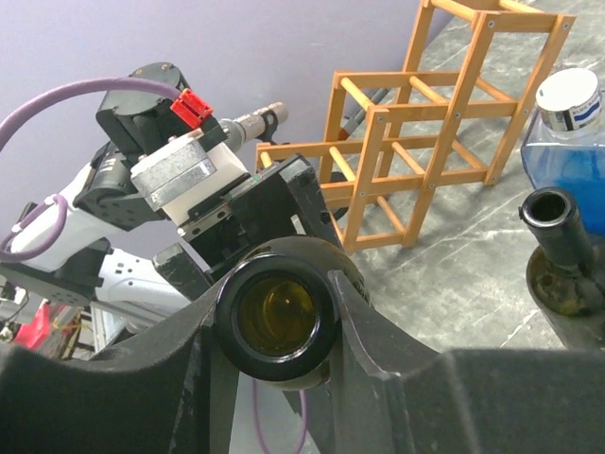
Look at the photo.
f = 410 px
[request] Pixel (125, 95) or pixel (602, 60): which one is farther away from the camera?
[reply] Pixel (602, 60)
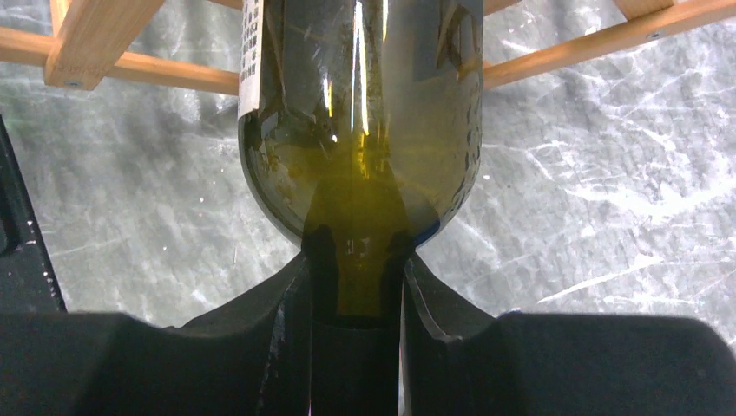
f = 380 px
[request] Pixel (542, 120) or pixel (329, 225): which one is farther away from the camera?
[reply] Pixel (542, 120)
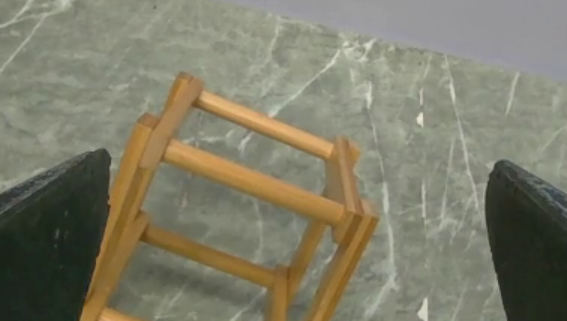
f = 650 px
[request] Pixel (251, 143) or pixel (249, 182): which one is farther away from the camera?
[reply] Pixel (251, 143)
